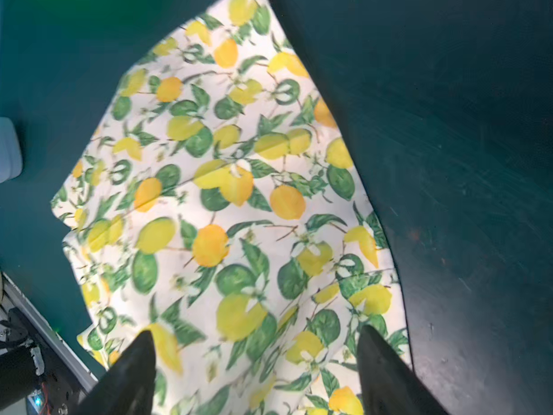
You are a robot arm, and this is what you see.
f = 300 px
The estimated depth of the spot at pixel column 336, row 19 from the camera is 20.4 centimetres.
From the viewpoint of this photo, the spot at pixel column 317, row 395 is 22.4 centimetres away.
Looking through the camera, the spot at pixel column 341, row 388 is about 21.8 centimetres away.
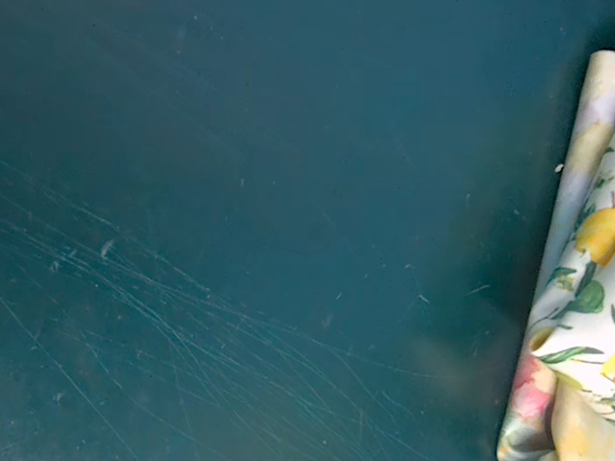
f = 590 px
The estimated depth of the spot at pixel column 292, row 70 from the camera is 22.1 centimetres.
From the viewpoint of this photo, the spot at pixel column 435, row 19 is 26.7 centimetres away.
Looking through the camera, the spot at pixel column 37, row 460 is about 16.1 centimetres away.
